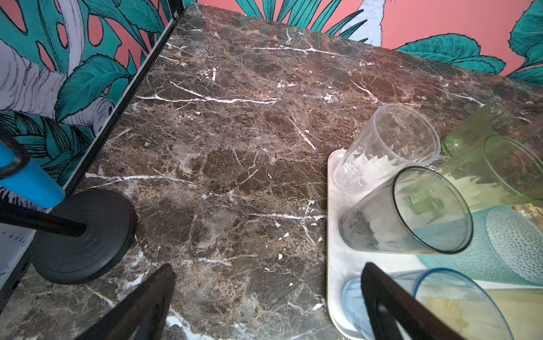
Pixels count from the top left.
Operator: If I wanted my jaws lined up with the black round disc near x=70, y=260, how far would I slide sideways (centimetres)? Roughly is fine. Spell it out.
Robot: Left: twenty-four centimetres
Operator: How far ahead, along the approach direction, is the black round disc from the gripper fingers (centimetres)? Roughly is fine. Spell it out.
Robot: Ten centimetres
